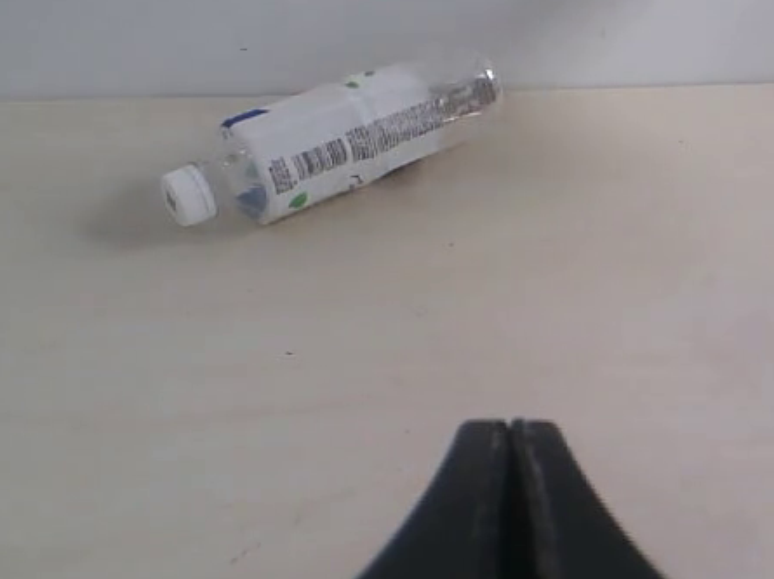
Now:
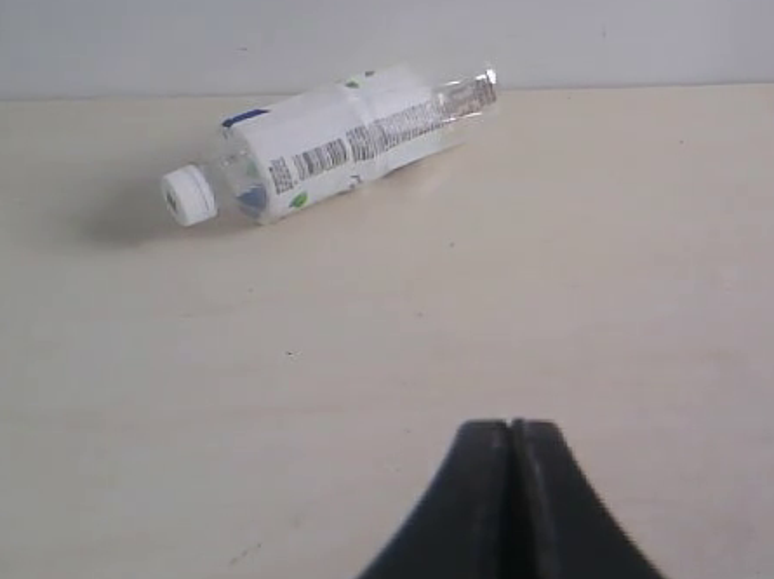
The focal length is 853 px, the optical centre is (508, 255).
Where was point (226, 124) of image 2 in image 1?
[226, 124]
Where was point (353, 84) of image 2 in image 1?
[353, 84]
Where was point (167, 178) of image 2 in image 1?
[167, 178]
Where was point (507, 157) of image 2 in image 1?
[507, 157]
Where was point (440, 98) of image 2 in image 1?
[440, 97]
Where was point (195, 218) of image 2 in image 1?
[194, 218]
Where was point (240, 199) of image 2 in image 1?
[240, 199]
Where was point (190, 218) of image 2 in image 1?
[189, 218]
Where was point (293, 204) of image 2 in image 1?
[292, 204]
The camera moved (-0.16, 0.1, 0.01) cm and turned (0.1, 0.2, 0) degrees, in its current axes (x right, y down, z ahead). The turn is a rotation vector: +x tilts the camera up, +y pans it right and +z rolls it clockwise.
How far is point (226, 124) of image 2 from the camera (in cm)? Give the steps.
In image 1: (226, 124)
Lens distortion: small
With the camera's turn undone = (226, 124) rotated by (-0.1, -0.2, 0) degrees = (223, 125)
Disparity in x = 223 − 226 = -3 px, too small to triangulate
Depth ≈ 47.2 cm
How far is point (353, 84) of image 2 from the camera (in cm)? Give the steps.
In image 1: (353, 84)
Lens distortion: small
With the camera's turn undone = (353, 84) rotated by (-0.1, -0.2, 0) degrees = (350, 85)
Disparity in x = 350 − 353 = -3 px, too small to triangulate
Depth ≈ 50.3 cm
